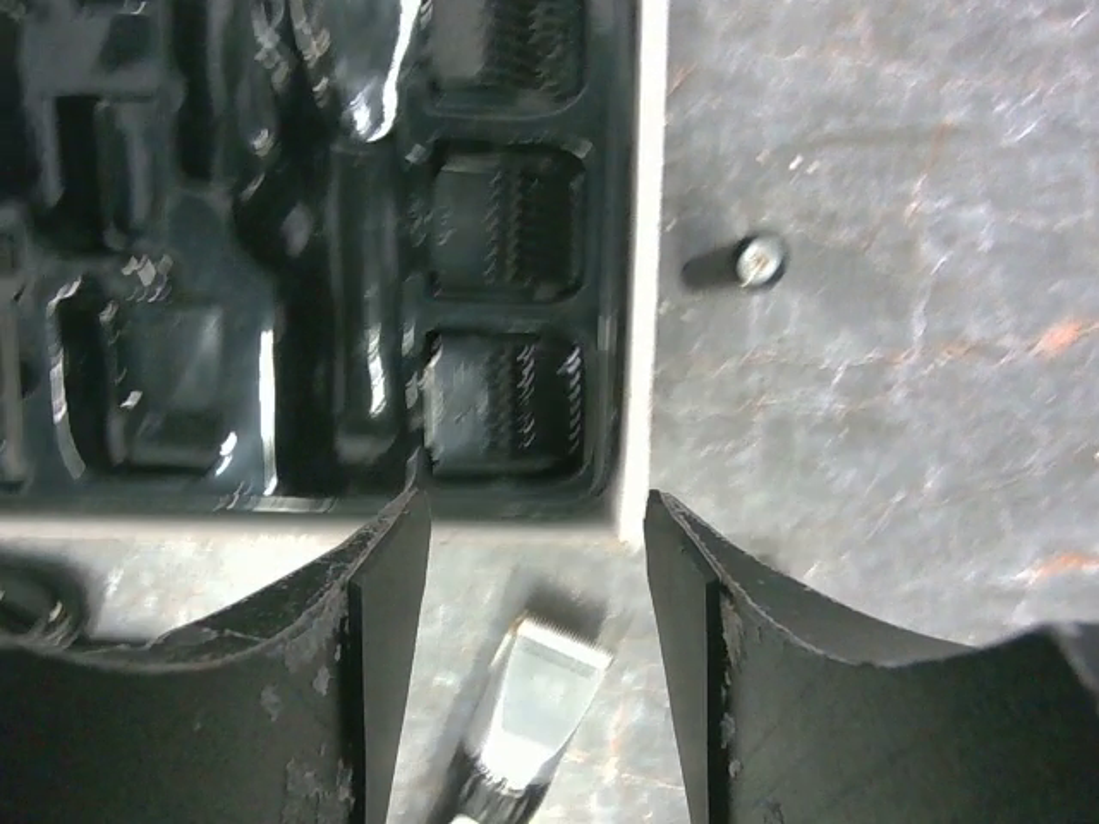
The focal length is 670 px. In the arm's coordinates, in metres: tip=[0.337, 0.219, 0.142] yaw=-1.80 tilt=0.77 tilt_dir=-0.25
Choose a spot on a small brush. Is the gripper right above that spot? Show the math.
Small brush: pixel (546, 673)
Going straight down, the gripper lands at: (536, 451)
Gap right in the picture: about 0.003 m
Gap up in the picture: about -0.093 m
Picture right, in the arm's axes = (cos(yaw), sin(yaw)) = (cos(-1.80), sin(-1.80)) = (-0.227, -0.974)
Picture up, in the arm's axes = (-sin(yaw), cos(yaw)) = (0.974, -0.227)
Move = gap right * picture right + gap up * picture up = 0.003 * (-0.227, -0.974) + (-0.093) * (0.974, -0.227) = (-0.091, 0.018) m
Target = tip + move = (0.337, 0.219) + (-0.091, 0.018) = (0.246, 0.237) m
Length of the move = sqrt((-0.091)^2 + 0.018^2) = 0.093 m
Lined up (within 0.02 m)? 0.093 >= 0.02, so no
